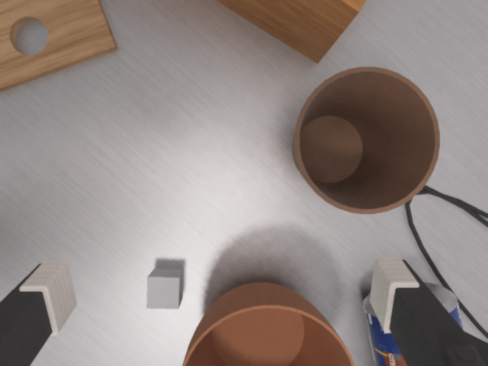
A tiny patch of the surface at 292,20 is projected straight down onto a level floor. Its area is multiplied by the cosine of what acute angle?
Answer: about 90 deg
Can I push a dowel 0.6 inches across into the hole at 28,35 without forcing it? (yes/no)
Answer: yes
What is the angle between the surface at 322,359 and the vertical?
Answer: about 12 deg
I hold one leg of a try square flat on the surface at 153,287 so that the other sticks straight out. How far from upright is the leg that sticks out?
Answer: about 0 deg
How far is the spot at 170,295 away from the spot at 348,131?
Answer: about 7.6 inches
